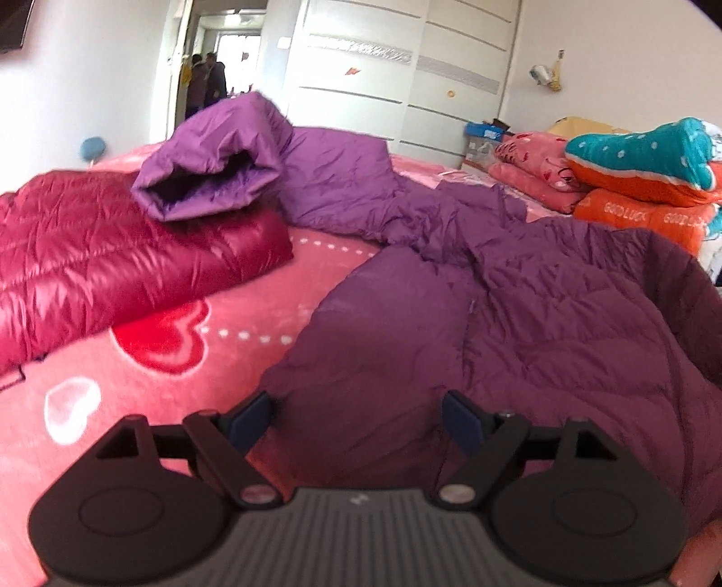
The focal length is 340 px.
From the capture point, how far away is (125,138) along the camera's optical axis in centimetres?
174.7

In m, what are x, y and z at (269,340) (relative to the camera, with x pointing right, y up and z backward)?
(-0.061, -0.014, -0.233)

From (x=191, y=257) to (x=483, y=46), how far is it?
2.774 metres

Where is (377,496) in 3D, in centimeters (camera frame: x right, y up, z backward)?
(0.4, -3.4, -5.9)

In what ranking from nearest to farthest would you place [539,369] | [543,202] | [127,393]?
[127,393] → [539,369] → [543,202]

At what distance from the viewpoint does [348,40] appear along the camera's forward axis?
175.7 cm

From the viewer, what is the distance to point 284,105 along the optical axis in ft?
6.579

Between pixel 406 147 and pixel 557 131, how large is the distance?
113.1 centimetres

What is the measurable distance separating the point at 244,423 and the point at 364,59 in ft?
8.327

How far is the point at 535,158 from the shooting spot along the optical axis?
45.46 inches

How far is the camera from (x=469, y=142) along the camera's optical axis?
2217mm

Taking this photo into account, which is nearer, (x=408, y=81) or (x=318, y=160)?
(x=318, y=160)

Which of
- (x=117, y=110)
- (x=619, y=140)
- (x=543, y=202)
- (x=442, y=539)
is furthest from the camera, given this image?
(x=117, y=110)

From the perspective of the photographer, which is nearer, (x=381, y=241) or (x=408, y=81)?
(x=381, y=241)

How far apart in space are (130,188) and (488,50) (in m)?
2.762

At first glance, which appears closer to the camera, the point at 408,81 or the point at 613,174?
the point at 613,174

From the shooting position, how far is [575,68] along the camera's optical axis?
1321mm

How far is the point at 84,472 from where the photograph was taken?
5.3 cm

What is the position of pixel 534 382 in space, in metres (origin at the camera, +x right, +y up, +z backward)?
(0.121, -0.043, -0.206)

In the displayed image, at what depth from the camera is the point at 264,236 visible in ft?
0.877

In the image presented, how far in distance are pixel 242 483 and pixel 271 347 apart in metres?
0.168

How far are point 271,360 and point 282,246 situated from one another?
0.118m

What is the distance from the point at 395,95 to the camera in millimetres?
2024
